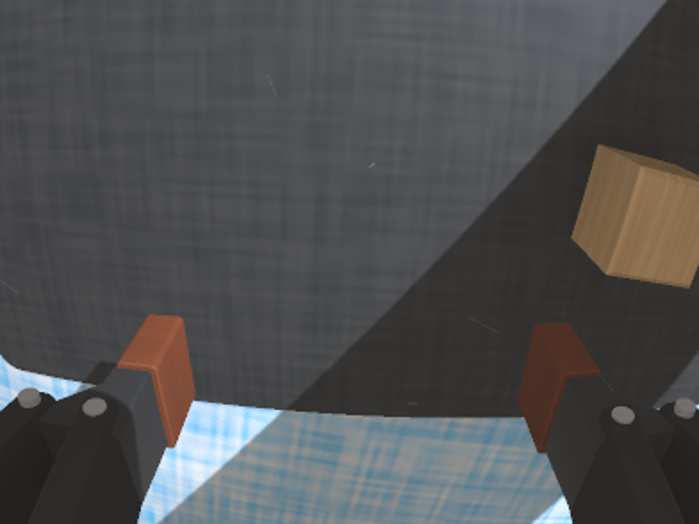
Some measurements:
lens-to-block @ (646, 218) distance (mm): 116
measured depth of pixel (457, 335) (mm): 165
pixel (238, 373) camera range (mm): 174
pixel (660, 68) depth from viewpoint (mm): 127
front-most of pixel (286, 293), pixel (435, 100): pixel (435, 100)
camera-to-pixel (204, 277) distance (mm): 160
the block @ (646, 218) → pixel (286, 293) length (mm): 106
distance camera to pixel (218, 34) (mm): 129
